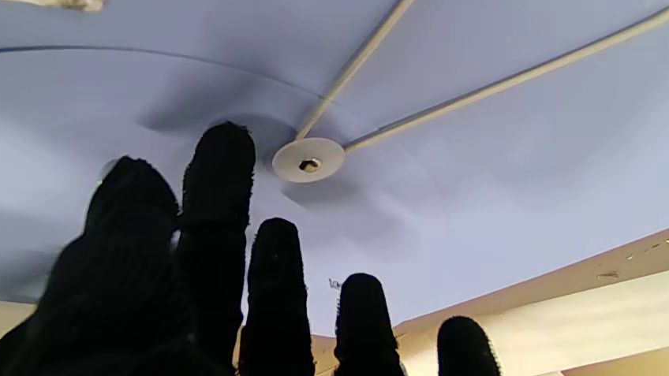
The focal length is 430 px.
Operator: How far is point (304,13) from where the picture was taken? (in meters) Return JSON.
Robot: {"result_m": 0.095}
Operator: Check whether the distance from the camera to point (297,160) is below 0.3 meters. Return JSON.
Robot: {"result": true}
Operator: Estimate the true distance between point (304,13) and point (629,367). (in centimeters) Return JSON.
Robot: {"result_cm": 42.3}
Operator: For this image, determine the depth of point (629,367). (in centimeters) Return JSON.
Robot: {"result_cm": 38.4}
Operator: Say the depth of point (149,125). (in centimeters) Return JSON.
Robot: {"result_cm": 11.8}
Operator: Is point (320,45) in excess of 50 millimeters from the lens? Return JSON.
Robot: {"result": true}
